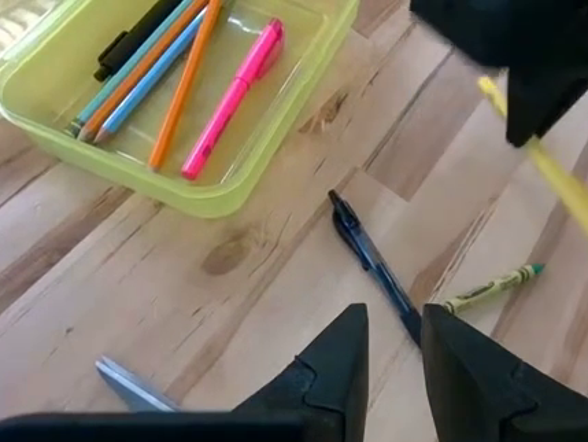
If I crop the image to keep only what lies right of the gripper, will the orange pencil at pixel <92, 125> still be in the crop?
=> no
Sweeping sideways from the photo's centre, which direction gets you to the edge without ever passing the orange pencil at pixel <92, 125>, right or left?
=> right
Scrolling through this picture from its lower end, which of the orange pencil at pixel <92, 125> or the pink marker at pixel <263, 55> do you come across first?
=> the orange pencil
